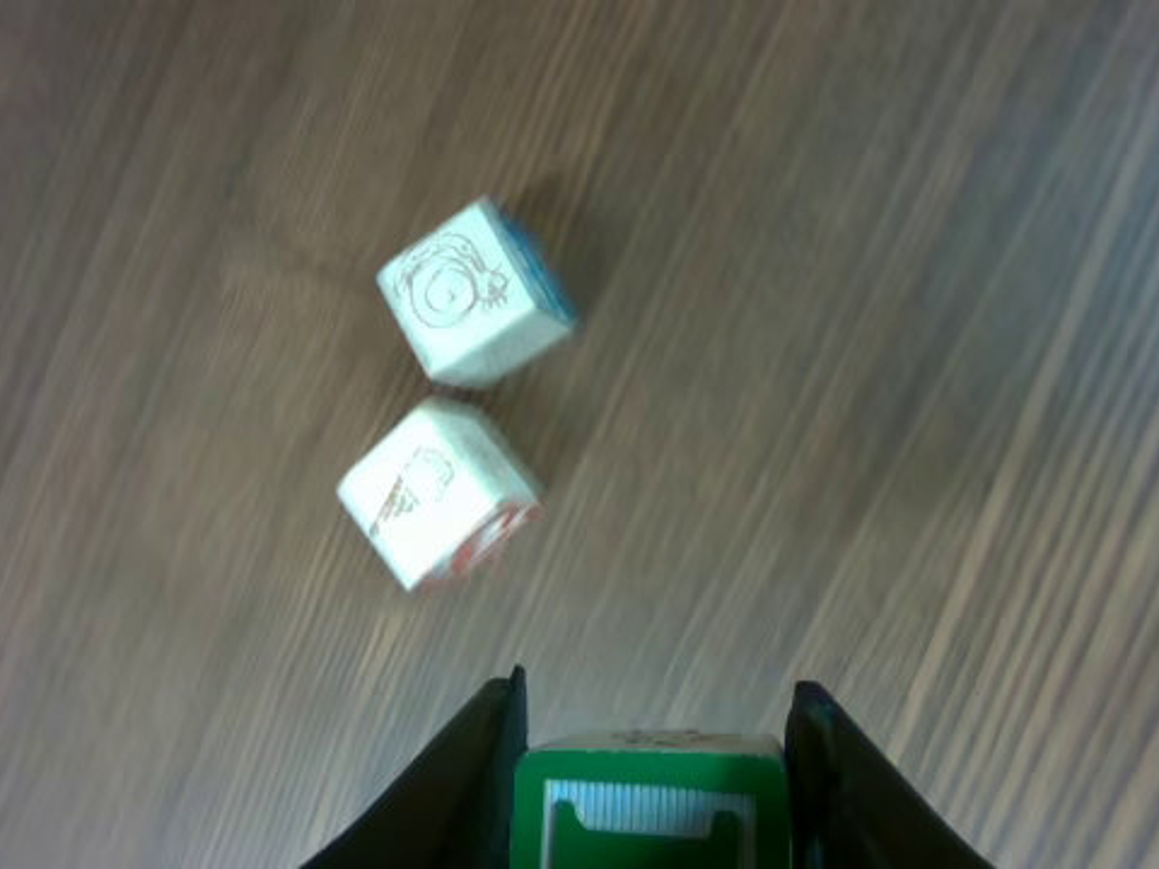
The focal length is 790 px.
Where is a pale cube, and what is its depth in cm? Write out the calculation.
Position in the image: (479, 302)
Opposite edges: (435, 232), (516, 369)
Span in the image = √((516 − 435)² + (369 − 232)²) = 159 px
Real span ≈ 3.8 cm
Depth = focal length × real span ÷ span in the image = 790 × 3.8 ÷ 159 = 18.9 cm
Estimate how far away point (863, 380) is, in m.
0.186
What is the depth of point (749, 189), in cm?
19.5
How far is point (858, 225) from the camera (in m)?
0.188
